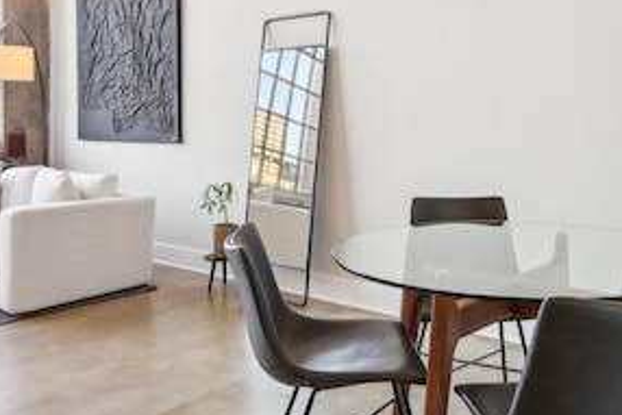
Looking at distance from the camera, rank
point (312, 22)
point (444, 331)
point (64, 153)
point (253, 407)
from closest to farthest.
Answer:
point (444, 331) < point (253, 407) < point (312, 22) < point (64, 153)

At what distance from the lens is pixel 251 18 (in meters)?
4.73

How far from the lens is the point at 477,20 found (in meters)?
3.40

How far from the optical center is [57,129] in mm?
6780

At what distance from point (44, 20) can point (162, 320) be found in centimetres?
404

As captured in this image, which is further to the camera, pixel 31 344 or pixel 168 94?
pixel 168 94

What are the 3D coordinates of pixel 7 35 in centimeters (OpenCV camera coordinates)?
(-282, -165, 655)

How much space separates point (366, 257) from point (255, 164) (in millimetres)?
2773

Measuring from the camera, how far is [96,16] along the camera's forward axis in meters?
6.11

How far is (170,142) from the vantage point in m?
5.51

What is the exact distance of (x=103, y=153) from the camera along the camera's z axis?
20.5 ft

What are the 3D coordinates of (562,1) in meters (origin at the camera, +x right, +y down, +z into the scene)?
(1.23, -1.01, 3.02)

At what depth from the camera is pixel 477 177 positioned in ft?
11.5

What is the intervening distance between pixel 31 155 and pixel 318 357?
5.53 meters

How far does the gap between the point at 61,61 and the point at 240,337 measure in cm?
415

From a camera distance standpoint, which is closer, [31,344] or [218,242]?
[31,344]

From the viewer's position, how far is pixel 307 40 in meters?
4.33

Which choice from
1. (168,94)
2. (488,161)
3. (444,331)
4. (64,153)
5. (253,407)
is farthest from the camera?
(64,153)

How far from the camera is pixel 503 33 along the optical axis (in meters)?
3.29

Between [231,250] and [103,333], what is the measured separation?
2316 millimetres

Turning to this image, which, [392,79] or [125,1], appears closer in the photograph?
[392,79]

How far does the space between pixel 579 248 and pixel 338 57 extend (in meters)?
2.39

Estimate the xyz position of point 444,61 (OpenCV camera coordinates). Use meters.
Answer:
(0.75, -0.82, 3.59)
